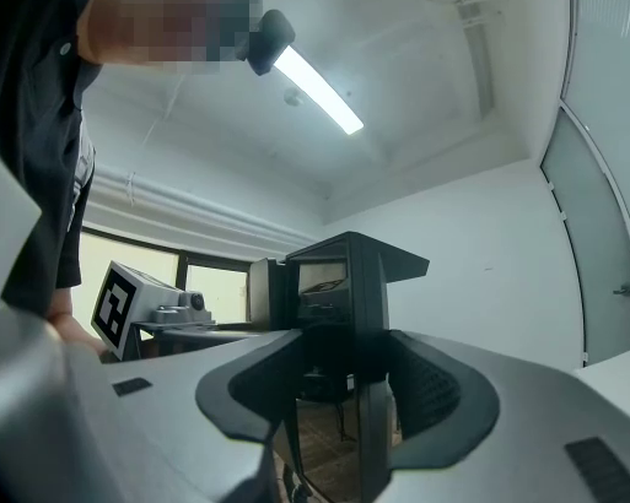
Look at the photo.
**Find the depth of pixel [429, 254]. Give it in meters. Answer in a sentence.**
From the viewpoint of this photo, pixel [429, 254] is 1.919 meters away.

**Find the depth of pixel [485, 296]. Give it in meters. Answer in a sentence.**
From the viewpoint of this photo, pixel [485, 296] is 1.404 meters away.

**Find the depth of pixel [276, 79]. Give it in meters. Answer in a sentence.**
From the viewpoint of this photo, pixel [276, 79] is 1.538 meters away.

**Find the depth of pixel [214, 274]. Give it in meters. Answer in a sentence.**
From the viewpoint of this photo, pixel [214, 274] is 2.217 meters away.

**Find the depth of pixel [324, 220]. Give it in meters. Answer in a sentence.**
From the viewpoint of this photo, pixel [324, 220] is 3.317 meters away.

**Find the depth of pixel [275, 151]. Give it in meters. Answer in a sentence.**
From the viewpoint of this photo, pixel [275, 151] is 2.568 meters away.

